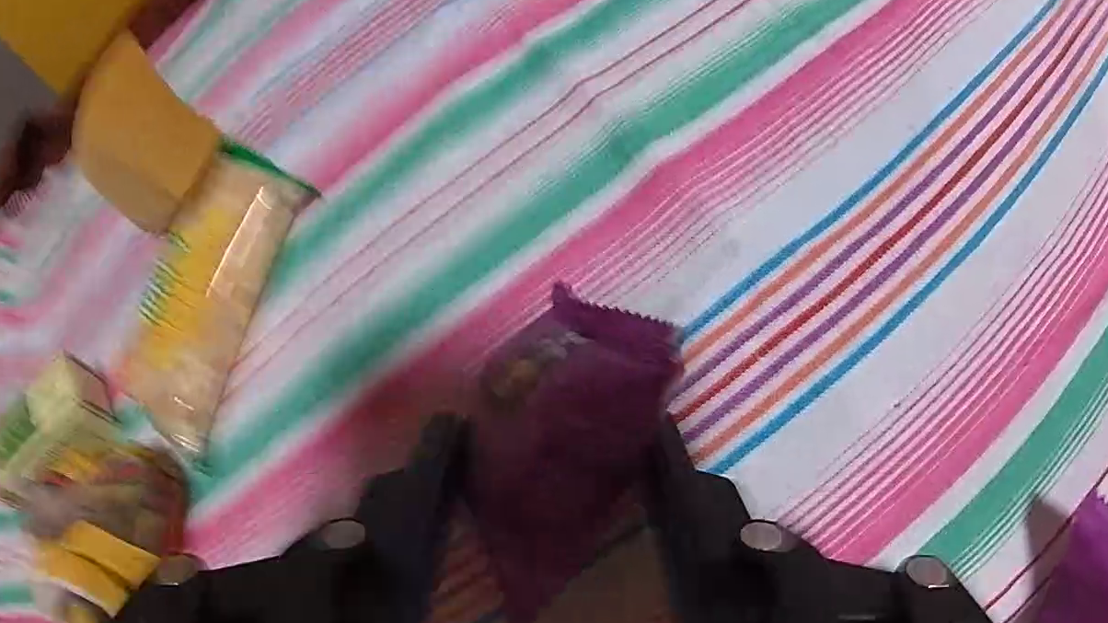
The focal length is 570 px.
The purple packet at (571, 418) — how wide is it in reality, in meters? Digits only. 0.033
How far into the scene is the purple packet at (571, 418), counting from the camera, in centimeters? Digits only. 10.0
